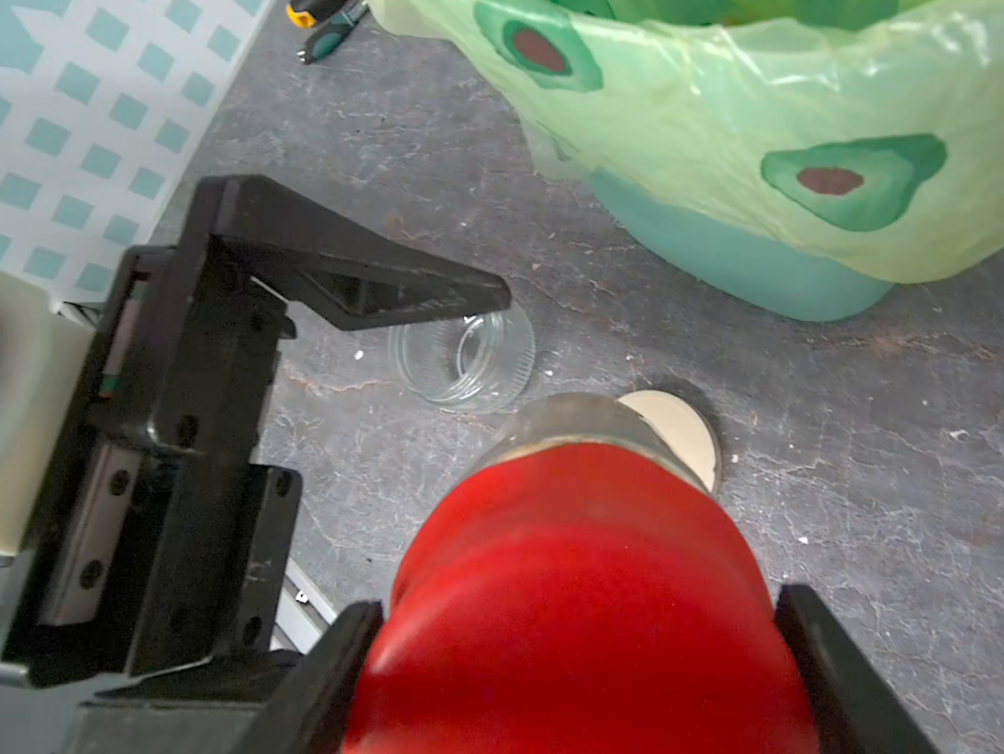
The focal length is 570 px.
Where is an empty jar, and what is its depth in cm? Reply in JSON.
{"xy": [463, 359], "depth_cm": 43.0}
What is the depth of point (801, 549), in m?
0.32
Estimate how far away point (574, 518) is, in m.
0.08
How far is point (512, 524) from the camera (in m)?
0.08
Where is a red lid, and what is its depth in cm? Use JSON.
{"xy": [581, 626], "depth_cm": 7.9}
